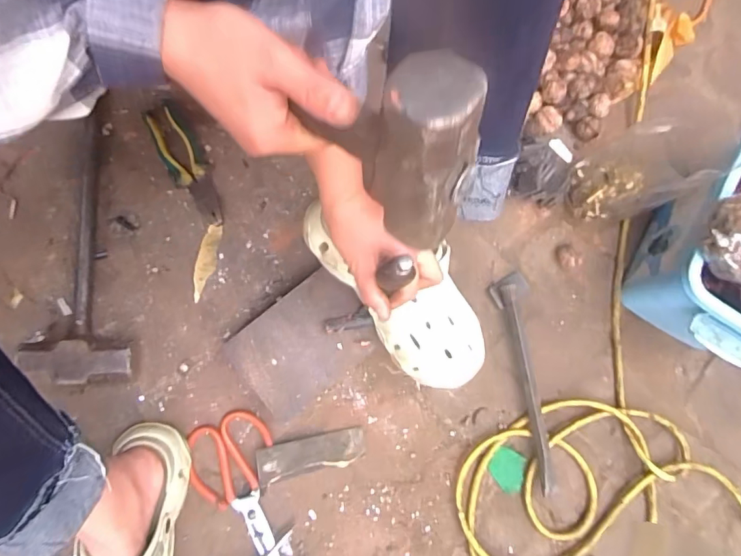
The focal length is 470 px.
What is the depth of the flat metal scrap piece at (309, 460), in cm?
58.0
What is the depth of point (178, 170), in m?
0.63
